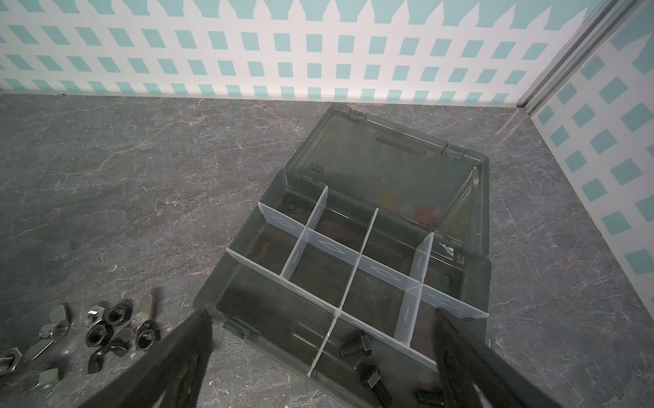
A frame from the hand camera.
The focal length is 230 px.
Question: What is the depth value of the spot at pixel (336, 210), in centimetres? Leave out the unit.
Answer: 35.6

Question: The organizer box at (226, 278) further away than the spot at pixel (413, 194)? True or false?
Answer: False

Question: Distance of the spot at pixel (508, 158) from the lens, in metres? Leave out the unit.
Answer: 0.424

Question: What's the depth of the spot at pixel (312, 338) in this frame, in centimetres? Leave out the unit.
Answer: 27.7

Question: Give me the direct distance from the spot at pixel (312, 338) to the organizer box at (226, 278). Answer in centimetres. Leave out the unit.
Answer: 12.8

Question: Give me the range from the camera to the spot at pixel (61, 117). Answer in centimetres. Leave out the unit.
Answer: 45.1

